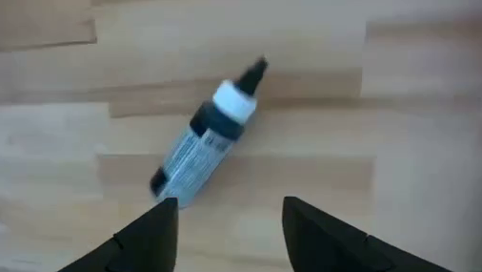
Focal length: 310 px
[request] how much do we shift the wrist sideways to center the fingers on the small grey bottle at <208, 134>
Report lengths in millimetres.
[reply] left 11 millimetres
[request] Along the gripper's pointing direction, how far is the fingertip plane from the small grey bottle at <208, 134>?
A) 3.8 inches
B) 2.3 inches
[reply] A
